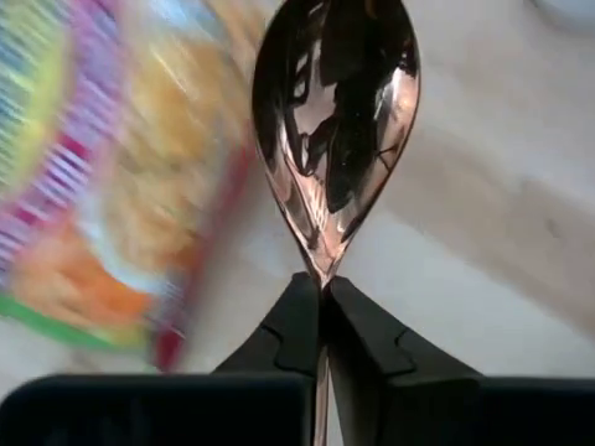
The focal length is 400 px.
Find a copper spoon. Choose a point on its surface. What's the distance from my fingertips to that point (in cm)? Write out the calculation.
Where the fingertips would meet: at (324, 292), depth ≈ 10.9 cm
Copper spoon: at (335, 113), depth ≈ 9.6 cm
Forward = object depth − fingertip depth = 9.6 − 10.9 = -1.3 cm
Right of the fingertips ≈ 0.1 cm
Down from the fingertips ≈ -4.5 cm
Total distance = √(forward² + right² + down²) = √((-1.3)² + 0.1² + (-4.5)²) = 4.7 cm
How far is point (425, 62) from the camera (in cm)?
16.4
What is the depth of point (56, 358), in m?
0.157
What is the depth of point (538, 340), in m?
0.149
